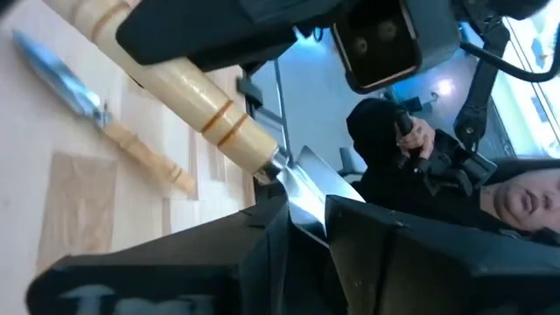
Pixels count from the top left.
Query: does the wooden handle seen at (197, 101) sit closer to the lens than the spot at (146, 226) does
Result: yes
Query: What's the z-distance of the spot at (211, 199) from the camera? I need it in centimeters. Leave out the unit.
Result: 31.8
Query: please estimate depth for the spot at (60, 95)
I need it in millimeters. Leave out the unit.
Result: 215
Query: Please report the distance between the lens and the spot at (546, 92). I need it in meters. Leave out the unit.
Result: 3.288
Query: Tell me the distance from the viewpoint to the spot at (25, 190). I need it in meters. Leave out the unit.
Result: 0.185
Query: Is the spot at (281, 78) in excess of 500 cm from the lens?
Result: no
